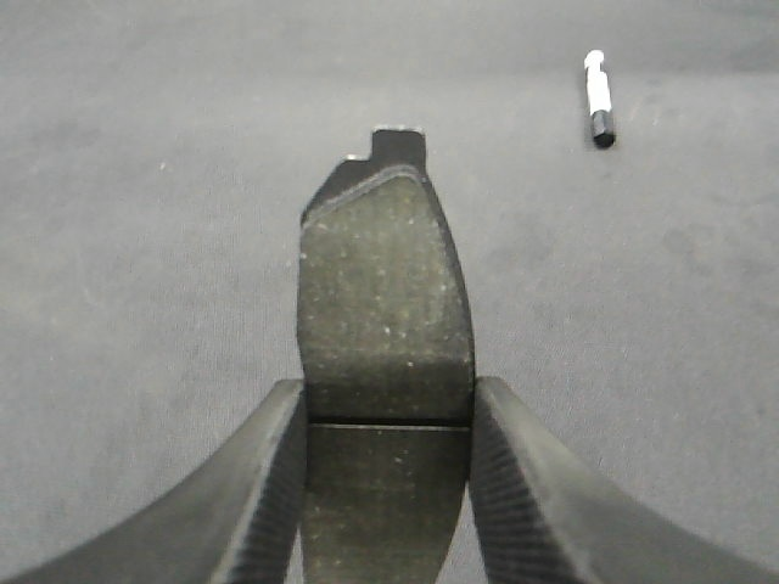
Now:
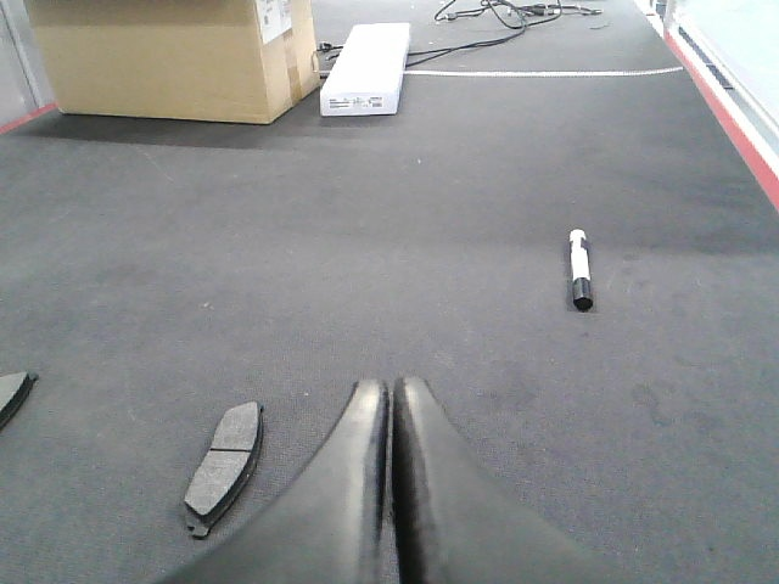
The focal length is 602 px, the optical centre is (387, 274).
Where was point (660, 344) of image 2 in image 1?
[694, 182]
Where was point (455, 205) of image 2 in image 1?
[448, 31]
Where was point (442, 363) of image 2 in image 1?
hidden
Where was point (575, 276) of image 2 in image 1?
[592, 109]
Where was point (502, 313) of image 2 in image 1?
[509, 157]
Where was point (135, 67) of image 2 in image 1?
out of view
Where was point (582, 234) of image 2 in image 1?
[600, 56]
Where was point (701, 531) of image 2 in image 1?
[748, 391]
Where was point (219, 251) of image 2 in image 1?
[173, 101]
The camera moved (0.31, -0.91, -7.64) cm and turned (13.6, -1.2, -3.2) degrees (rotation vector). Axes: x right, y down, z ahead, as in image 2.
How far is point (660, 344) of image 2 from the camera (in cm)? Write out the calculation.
Match in image 1: (694, 182)
Lens distortion: small
With the camera's turn undone = (694, 182) rotated by (-13.6, 1.2, 3.2) degrees = (709, 343)
Disparity in x = 709 - 660 = 49 px
Pixels from centre = 709 - 387 = 322 px
Depth = (focal length * move right - pixels from centre * move ahead) / disparity = (602 * 0.31 - 322 * (-7.64)) / 49 = (186.62 - (-2460.08)) / 49 = 2646.7 / 49 = 54.0 cm
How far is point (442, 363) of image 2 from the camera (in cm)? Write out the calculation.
Match in image 1: hidden, so can't triangulate
Depth by eye ~ 52.8 cm
